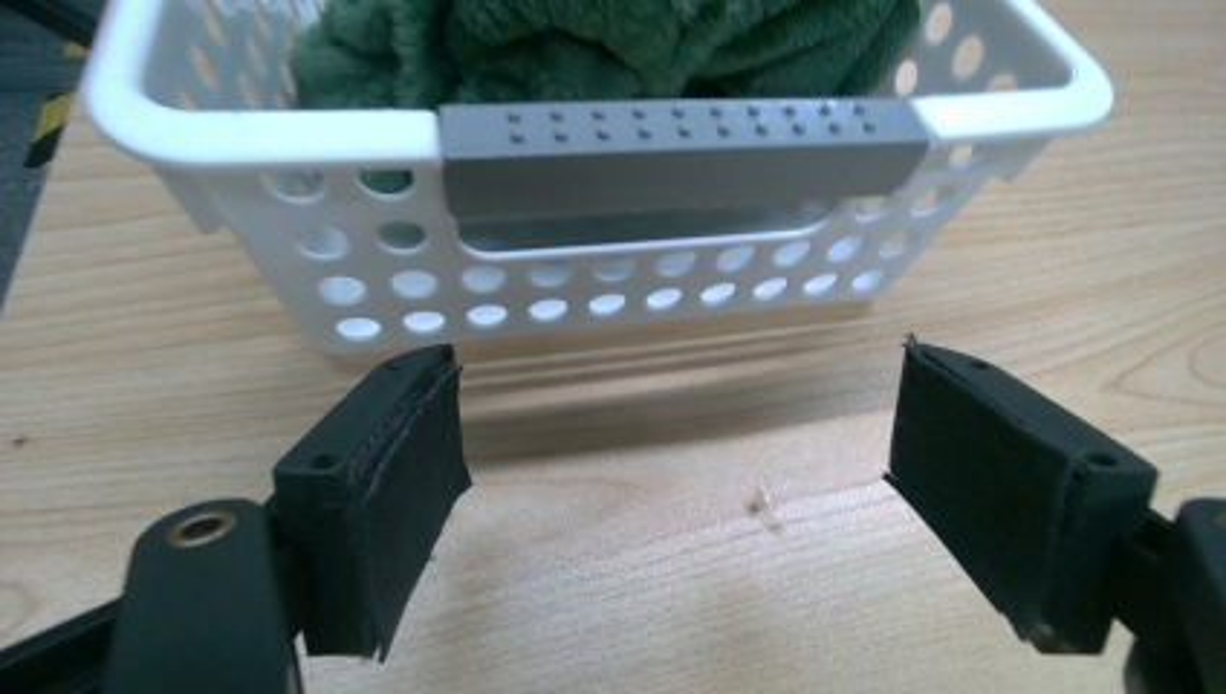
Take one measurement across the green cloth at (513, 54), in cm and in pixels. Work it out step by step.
Actual size ≈ 15.6 cm
Opposite edges: (293, 54), (897, 54)
Apparent size = 897 − 293 = 604 px
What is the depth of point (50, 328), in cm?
15.0
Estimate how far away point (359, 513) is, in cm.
6.6
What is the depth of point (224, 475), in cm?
13.7
